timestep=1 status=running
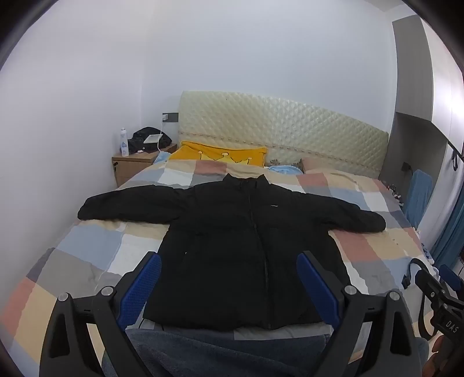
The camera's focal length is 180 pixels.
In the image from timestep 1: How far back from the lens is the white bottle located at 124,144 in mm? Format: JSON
{"value_mm": 1116}
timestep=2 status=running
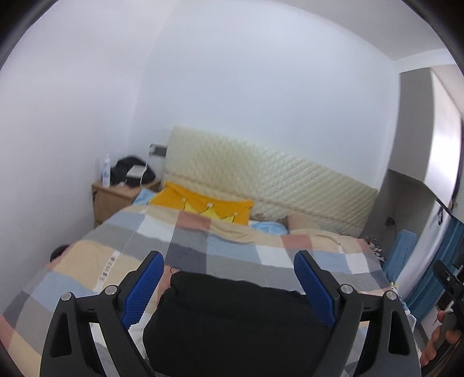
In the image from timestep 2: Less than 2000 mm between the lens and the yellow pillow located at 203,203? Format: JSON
{"value": true}
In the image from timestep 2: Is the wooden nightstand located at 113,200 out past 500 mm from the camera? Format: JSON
{"value": true}
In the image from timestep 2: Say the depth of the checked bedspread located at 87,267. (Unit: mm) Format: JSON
{"value_mm": 468}
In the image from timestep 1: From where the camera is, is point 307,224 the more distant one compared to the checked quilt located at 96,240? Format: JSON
{"value": true}
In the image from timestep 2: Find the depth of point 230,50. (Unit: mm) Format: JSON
{"value_mm": 997}
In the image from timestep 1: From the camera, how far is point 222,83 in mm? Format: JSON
{"value_mm": 1156}
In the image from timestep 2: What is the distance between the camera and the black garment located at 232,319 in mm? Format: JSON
{"value_mm": 345}
